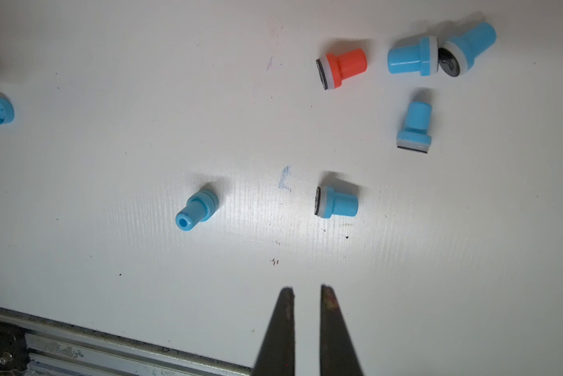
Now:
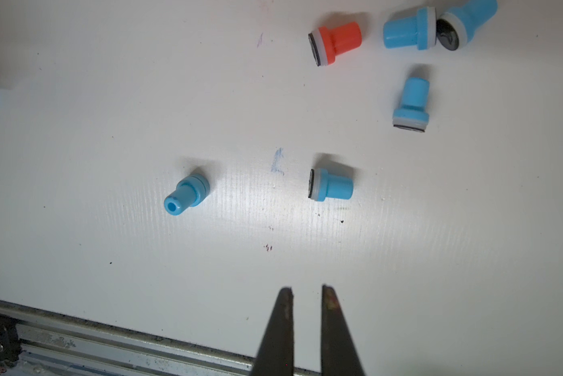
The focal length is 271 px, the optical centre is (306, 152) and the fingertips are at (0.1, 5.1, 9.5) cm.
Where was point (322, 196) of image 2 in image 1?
[328, 213]
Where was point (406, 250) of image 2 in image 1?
[410, 265]
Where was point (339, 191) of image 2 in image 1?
[344, 209]
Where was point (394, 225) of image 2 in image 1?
[397, 241]
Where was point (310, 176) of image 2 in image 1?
[317, 194]
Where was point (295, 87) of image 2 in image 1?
[303, 108]
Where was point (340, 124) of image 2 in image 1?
[346, 143]
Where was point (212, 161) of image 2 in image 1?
[221, 177]
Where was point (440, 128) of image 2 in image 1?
[442, 149]
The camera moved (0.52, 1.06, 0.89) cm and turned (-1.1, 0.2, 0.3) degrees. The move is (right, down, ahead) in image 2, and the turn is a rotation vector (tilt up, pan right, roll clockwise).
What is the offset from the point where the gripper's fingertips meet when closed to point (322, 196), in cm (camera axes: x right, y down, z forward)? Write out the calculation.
In image 1: (328, 213)
Lens distortion: small
With the camera's turn undone = (328, 213) rotated by (1.1, -0.2, -0.3) degrees = (327, 207)
Shift in y = 207 - 196 = 11 px
Pixels from centre = 207 - 152 = 55 px
Depth = (focal length * move down - pixels from centre * move ahead) / shift = (271 * 1.06 - 55 * 0.89) / 11 = (287.26 - 48.95) / 11 = 238.31 / 11 = 21.7 cm
Right of the camera ~ 1.3 cm
Down from the camera ~ 3.2 cm
From the fingertips = (right, down, depth) - fingertips = (1.3, 3.2, 21.7) - (0.1, 5.1, 9.5) = (1.2, -1.9, 12.2) cm
Between the fingers? no
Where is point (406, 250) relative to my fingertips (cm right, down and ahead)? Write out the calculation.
In image 1: (410, 265)
Lens distortion: small
With the camera's turn undone = (410, 265) rotated by (1.1, -0.2, -0.3) degrees = (409, 258)
Shift in y = 258 - 250 = 8 px, too small to triangulate
Estimated depth ~ 24.9 cm
Right of the camera ~ 9.2 cm
Down from the camera ~ 8.4 cm
From the fingertips = (right, down, depth) - fingertips = (9.2, 8.4, 24.9) - (0.1, 5.1, 9.5) = (9.1, 3.3, 15.4) cm
Between the fingers? no
